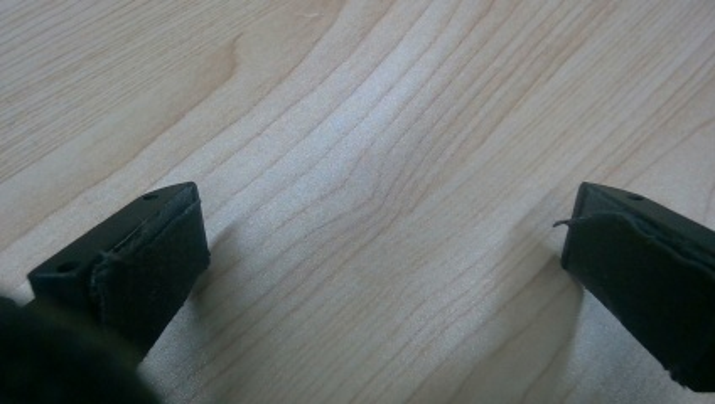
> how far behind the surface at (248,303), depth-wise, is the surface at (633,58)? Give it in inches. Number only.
1.3
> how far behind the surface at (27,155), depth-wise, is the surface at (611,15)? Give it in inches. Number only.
1.0
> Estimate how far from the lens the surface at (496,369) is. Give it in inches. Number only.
3.5
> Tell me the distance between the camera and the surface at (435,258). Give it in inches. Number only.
3.9
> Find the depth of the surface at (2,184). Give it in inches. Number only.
4.1
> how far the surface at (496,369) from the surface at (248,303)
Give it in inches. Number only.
2.5
